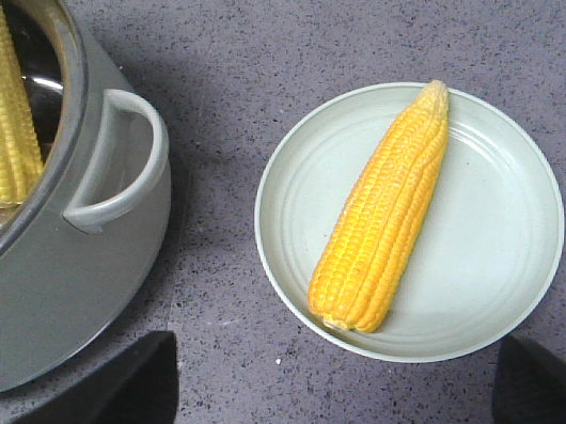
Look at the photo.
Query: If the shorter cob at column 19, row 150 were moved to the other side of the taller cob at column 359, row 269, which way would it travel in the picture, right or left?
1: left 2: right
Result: 2
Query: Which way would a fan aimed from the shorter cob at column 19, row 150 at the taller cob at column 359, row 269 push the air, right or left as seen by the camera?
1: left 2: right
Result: 2
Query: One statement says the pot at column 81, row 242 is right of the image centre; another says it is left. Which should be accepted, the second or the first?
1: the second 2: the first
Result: 1
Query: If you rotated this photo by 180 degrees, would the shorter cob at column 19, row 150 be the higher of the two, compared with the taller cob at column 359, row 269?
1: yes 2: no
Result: 2
